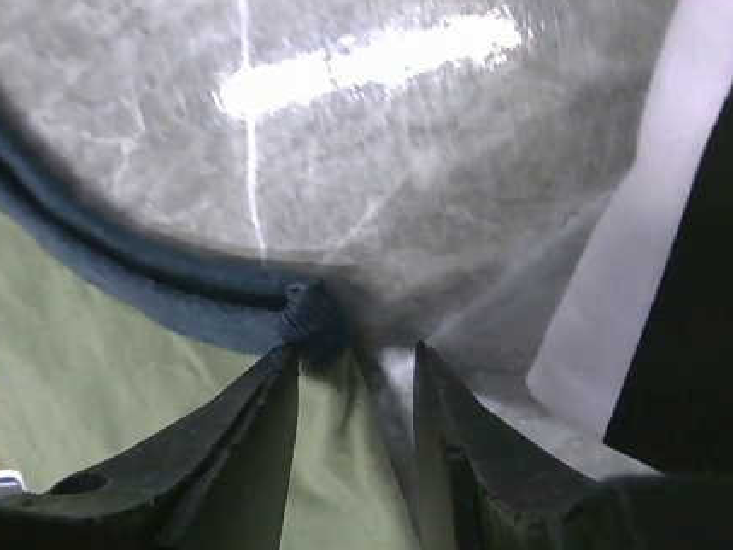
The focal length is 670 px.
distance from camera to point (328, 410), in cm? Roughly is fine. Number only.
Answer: 17
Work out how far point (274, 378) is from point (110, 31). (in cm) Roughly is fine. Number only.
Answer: 9
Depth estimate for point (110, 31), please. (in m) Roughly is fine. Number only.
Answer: 0.15
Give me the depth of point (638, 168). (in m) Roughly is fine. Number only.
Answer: 0.07
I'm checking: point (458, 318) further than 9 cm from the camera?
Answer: Yes.
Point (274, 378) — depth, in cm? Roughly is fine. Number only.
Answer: 12
